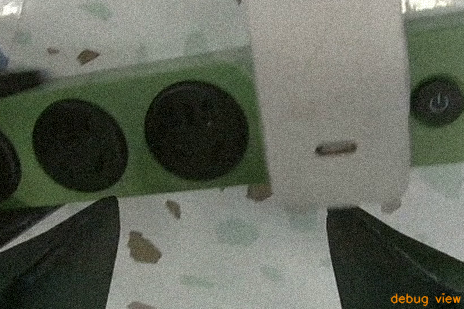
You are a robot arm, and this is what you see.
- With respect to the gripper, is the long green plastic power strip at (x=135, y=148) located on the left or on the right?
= left
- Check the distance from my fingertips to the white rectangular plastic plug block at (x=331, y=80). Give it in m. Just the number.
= 0.074
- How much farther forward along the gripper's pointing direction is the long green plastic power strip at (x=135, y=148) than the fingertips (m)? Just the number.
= 0.024
